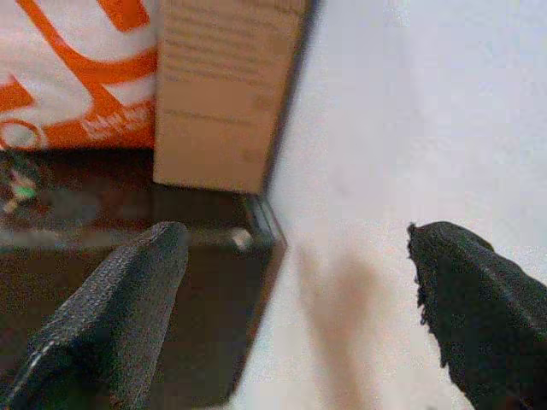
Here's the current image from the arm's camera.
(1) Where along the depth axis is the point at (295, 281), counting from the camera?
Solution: About 19.1 inches
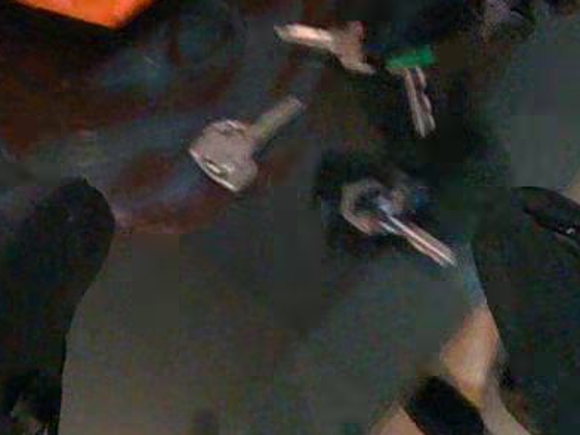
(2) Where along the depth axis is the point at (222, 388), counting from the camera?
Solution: About 8.6 inches
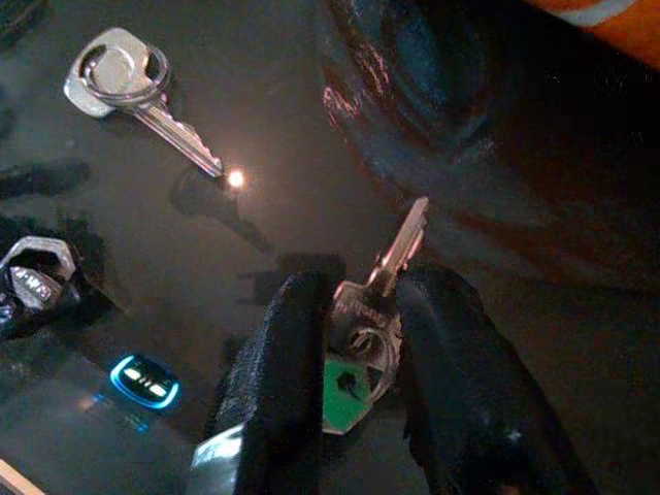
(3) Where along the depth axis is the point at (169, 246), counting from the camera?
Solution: About 5.4 inches
